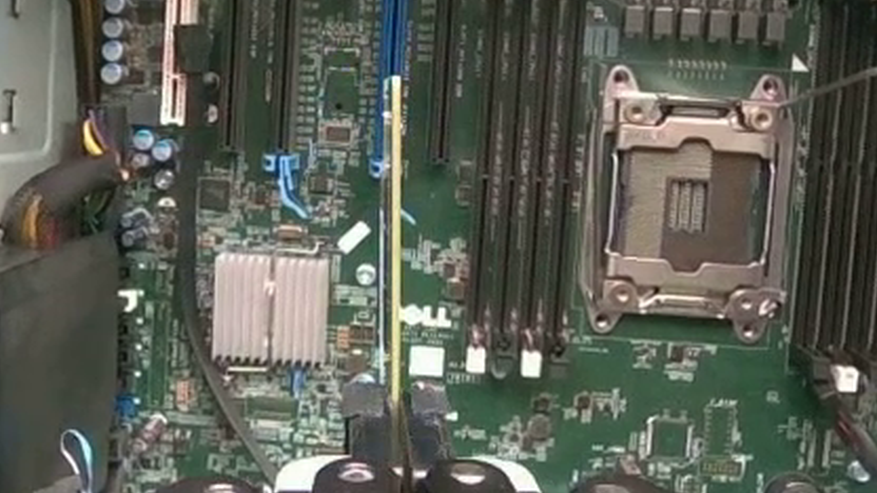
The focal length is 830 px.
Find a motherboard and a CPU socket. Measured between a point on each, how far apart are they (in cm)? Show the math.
Motherboard: at (637, 22), depth ≈ 31.2 cm
CPU socket: at (690, 169), depth ≈ 31.4 cm
Gap in the image plane ≈ 5.9 cm
Depth gap = 31.4 − 31.2 = 0.2 cm
Total distance = √(gap in the image plane² + depth gap²) = √(5.9² + 0.2²) = 5.9 cm
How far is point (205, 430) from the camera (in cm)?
33.6
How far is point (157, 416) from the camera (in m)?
0.336
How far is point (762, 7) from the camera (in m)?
0.311
